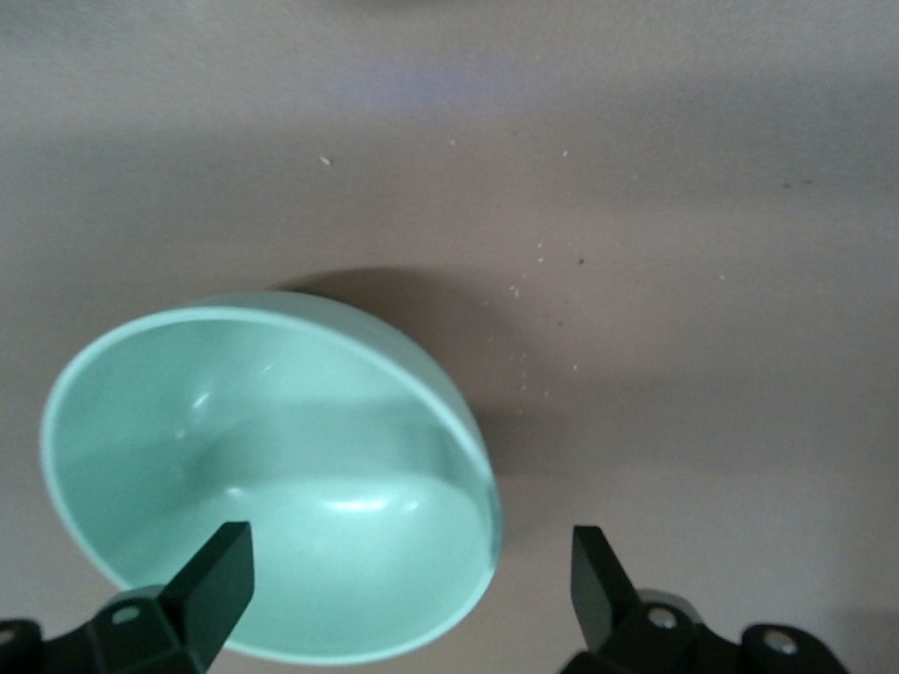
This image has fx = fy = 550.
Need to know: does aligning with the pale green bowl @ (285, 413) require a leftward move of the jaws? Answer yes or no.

Yes.

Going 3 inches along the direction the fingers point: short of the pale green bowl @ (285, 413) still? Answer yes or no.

No.

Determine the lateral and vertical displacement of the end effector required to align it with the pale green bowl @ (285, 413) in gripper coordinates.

2.0 inches left, then 1.1 inches up.

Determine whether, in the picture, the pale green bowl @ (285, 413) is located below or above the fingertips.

Above.

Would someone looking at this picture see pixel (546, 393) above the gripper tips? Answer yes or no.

Yes.

